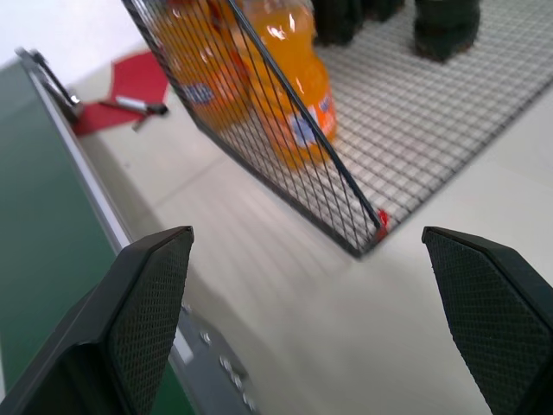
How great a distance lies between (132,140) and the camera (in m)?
0.422

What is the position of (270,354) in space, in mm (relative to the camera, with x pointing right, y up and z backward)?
(-4, -95, -221)

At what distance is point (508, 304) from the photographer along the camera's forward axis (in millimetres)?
67

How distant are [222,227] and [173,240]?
0.208 meters

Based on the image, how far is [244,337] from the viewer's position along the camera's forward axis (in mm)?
232

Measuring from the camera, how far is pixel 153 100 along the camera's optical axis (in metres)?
0.458

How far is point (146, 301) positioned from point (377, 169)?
9.75 inches

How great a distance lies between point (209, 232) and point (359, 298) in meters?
0.140

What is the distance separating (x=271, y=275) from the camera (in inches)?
10.08

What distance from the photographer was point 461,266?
0.279ft

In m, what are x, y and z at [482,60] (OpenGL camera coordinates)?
(0.199, 0.143, -0.327)

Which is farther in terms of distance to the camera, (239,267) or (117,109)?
(117,109)

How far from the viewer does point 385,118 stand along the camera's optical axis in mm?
318

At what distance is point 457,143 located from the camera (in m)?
0.277

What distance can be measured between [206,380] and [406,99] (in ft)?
0.968

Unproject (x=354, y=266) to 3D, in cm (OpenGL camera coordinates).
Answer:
(5.5, -4.1, -24.0)

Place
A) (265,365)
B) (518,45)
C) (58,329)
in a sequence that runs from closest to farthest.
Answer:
(58,329)
(265,365)
(518,45)

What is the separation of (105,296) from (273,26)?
8.56 inches

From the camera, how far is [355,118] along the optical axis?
33.0 cm

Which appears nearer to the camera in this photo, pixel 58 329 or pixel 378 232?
pixel 58 329

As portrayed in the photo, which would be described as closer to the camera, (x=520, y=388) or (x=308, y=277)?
(x=520, y=388)

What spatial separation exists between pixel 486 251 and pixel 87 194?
263 mm

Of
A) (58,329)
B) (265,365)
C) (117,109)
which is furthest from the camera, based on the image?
(117,109)
